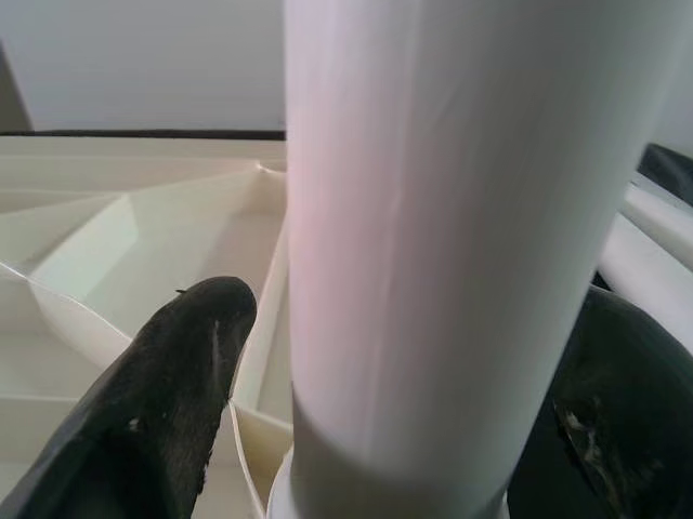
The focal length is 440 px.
> The spot at pixel (544, 378) from the spot at pixel (557, 92), distance in centimetres? Say it as you would aloud.
Four centimetres.
> Depth-wise, the spot at pixel (557, 92) or the spot at pixel (479, 464): which comes first?
The spot at pixel (557, 92).
> Could you estimate how far the spot at pixel (665, 414) is from the camera in centimetres? Say it as you would aloud.
Six centimetres.
> Work out how far the spot at pixel (479, 464) is from the spot at pixel (665, 414). (in centimetres) Say it as you would aloud.
Three centimetres.
> Work out how far the spot at pixel (632, 386) is from the camera's viewpoint. (in centimetres) Say it as you would aloud.
Seven centimetres.
